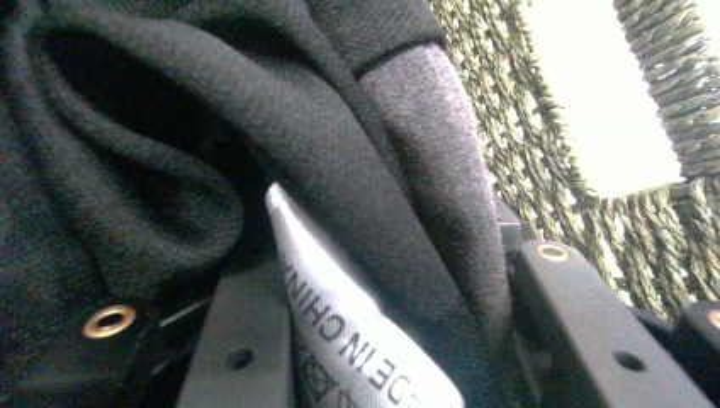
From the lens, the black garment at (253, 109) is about 6cm away.
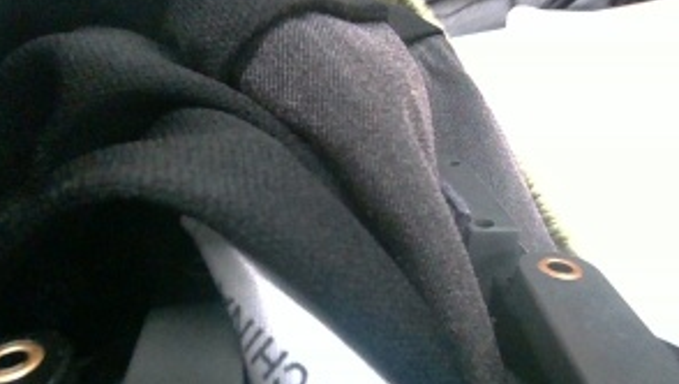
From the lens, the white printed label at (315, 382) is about 6cm away.
